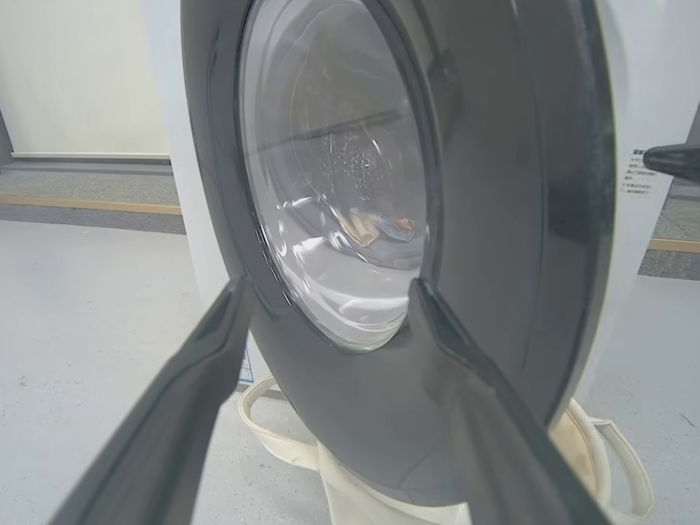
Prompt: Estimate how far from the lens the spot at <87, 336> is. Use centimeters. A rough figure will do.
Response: 91 cm

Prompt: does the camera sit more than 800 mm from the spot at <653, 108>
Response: no

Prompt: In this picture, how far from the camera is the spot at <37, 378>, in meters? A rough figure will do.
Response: 0.79 m

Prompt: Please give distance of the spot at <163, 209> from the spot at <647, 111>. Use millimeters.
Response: 1381 mm

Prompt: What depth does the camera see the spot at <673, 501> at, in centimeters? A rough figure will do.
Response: 57 cm

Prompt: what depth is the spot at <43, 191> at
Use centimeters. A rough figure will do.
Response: 151 cm

